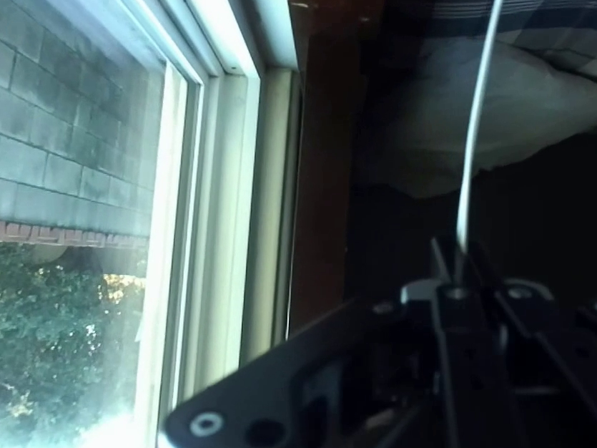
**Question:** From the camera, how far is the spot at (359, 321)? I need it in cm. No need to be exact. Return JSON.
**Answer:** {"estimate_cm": 11}

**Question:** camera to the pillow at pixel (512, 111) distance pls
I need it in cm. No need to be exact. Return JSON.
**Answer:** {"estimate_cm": 98}

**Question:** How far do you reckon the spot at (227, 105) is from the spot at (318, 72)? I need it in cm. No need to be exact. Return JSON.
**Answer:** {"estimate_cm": 24}

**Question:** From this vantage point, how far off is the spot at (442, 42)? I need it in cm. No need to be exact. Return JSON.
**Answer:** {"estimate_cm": 88}

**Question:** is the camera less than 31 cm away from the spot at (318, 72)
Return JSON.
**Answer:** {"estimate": false}

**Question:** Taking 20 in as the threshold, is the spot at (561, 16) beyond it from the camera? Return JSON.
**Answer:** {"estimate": true}

